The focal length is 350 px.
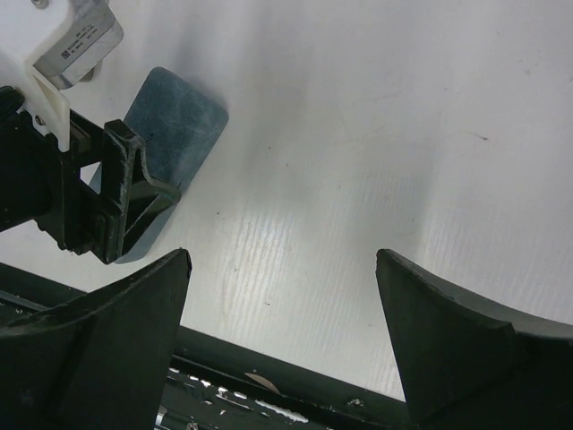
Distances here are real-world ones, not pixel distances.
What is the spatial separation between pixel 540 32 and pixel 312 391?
1.032 feet

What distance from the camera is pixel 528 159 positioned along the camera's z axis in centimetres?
23.8

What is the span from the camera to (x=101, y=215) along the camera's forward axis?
20.8 centimetres

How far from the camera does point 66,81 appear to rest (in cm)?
16.9

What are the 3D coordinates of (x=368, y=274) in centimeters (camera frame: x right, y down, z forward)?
(6.4, 4.5, 27.1)

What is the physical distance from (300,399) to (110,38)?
29.1cm

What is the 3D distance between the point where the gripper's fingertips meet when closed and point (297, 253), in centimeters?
13.7

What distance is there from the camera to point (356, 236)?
272 mm

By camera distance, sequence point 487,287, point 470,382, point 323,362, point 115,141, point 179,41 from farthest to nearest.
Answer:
point 179,41 → point 323,362 → point 487,287 → point 115,141 → point 470,382

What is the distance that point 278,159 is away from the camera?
285mm

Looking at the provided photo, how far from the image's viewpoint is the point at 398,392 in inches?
10.61

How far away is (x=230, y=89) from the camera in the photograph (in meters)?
0.294

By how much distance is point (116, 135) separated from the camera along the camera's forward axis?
17.8cm

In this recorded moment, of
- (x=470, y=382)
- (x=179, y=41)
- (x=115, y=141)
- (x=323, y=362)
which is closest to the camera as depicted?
(x=470, y=382)

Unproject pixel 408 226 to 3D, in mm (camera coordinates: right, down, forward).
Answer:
(91, 7, 261)

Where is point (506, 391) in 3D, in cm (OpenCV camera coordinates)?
(4.1, 3.2, 6.4)

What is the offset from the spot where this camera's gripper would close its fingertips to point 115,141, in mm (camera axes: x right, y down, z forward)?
(-87, -56, 31)

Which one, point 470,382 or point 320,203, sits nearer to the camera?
point 470,382

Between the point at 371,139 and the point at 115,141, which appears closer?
the point at 115,141

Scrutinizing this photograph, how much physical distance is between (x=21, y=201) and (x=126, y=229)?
0.066 meters

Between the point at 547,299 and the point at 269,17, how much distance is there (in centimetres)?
29.6

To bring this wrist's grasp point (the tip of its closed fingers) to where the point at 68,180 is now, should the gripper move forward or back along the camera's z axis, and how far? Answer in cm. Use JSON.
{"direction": "forward", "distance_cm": 3.7}

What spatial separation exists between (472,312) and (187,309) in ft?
0.905

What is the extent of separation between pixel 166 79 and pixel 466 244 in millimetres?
256

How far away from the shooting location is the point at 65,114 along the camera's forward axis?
6.68 inches

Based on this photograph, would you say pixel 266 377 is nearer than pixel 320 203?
No

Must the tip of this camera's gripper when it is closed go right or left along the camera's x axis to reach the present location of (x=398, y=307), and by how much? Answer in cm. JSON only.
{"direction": "right", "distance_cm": 4.1}
